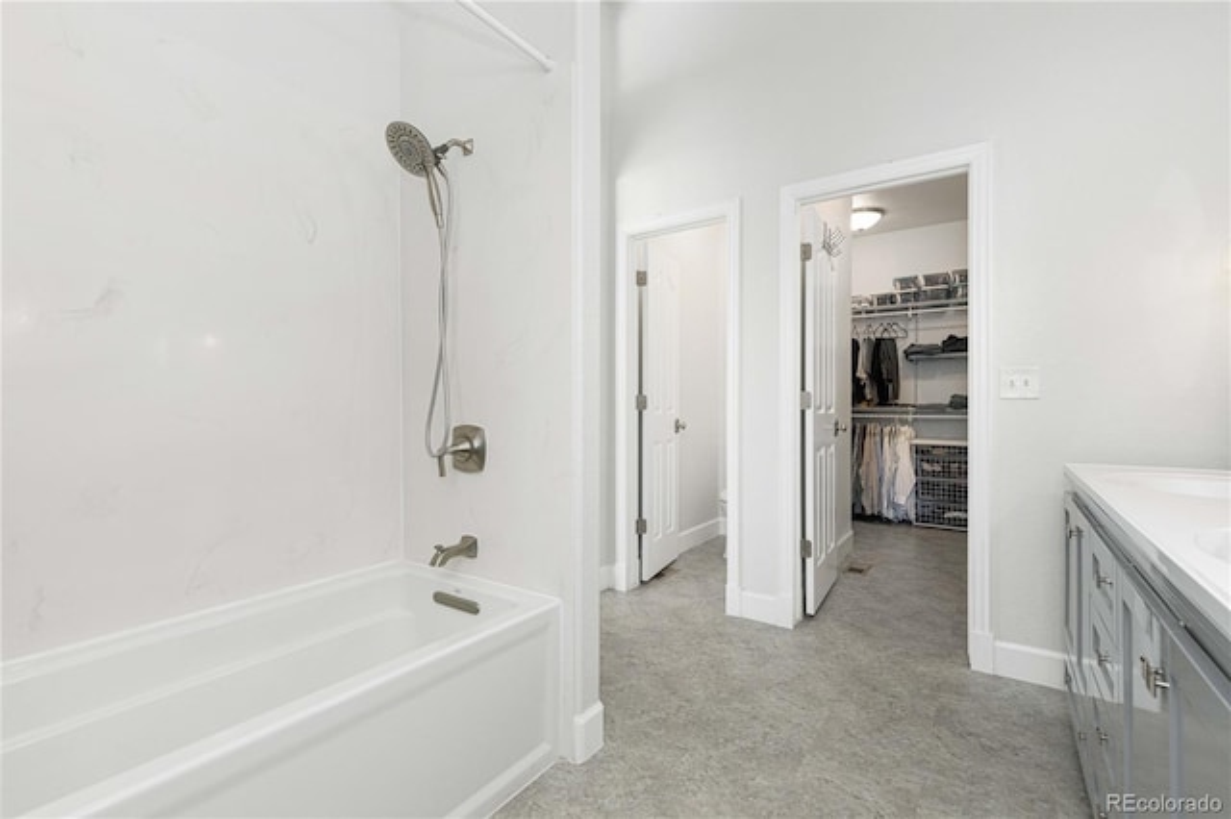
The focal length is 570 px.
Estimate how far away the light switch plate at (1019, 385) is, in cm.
224.0
